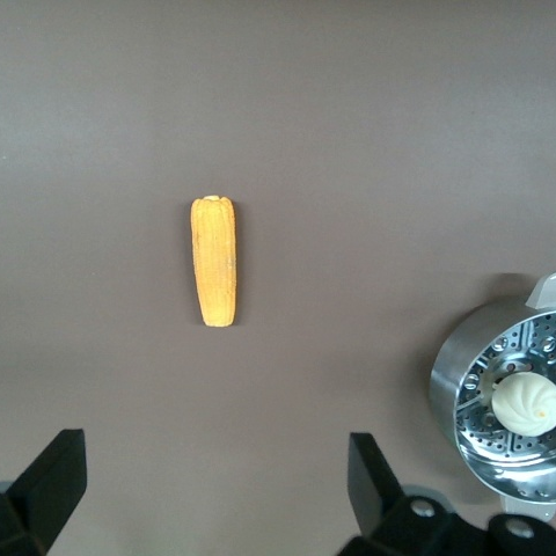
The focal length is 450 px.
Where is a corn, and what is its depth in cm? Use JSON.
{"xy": [216, 276], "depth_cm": 52.6}
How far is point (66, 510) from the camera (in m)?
0.132
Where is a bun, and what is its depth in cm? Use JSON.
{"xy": [526, 402], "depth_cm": 54.0}
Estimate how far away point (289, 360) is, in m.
0.584
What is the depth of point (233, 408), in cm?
59.8
